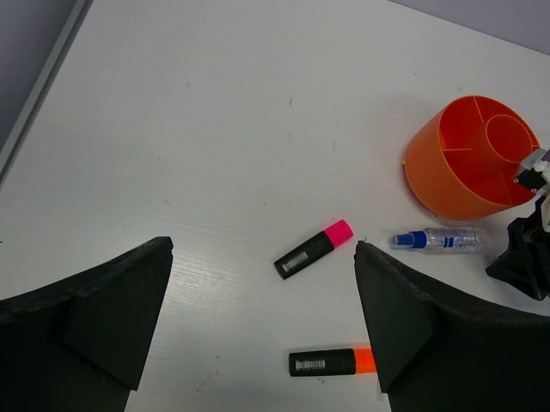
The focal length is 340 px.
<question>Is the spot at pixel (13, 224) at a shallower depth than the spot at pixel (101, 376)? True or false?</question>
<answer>false</answer>
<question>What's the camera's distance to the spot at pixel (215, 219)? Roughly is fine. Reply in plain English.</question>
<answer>Maybe 0.40 m.</answer>
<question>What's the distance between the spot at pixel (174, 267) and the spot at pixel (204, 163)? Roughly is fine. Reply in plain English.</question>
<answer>About 0.13 m.</answer>
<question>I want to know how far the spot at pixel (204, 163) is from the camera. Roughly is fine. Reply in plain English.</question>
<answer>The spot at pixel (204, 163) sits about 0.42 m away.</answer>
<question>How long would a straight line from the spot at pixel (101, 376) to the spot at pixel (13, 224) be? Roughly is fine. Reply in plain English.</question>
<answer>0.35 m</answer>
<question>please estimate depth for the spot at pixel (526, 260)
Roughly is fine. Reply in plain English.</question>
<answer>0.38 m from the camera.</answer>
